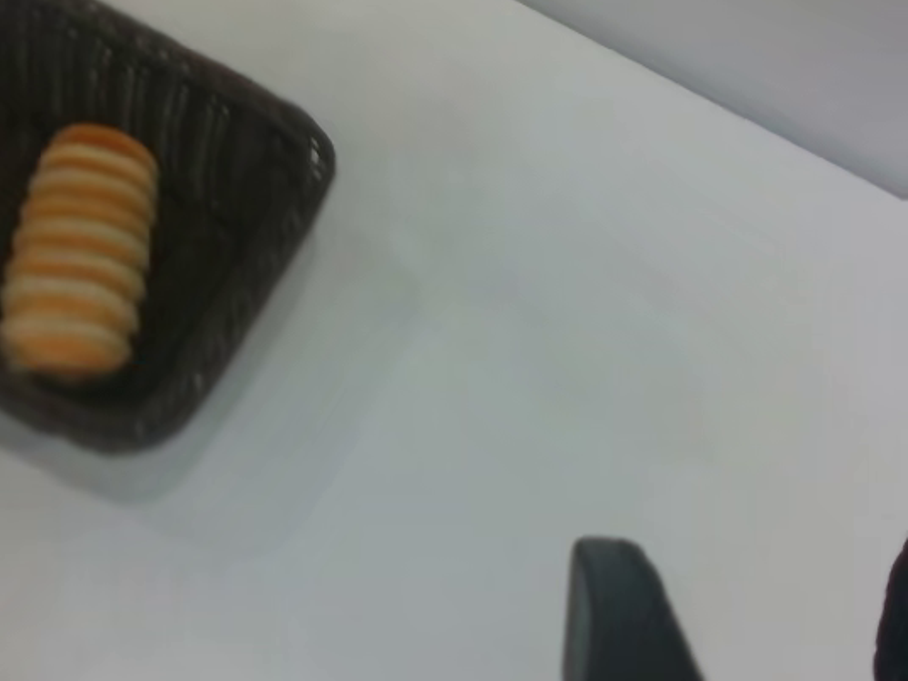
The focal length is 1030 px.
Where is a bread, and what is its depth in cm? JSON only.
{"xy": [73, 275], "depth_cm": 48.6}
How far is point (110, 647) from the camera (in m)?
0.483
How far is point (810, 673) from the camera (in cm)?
54.5
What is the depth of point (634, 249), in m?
0.626
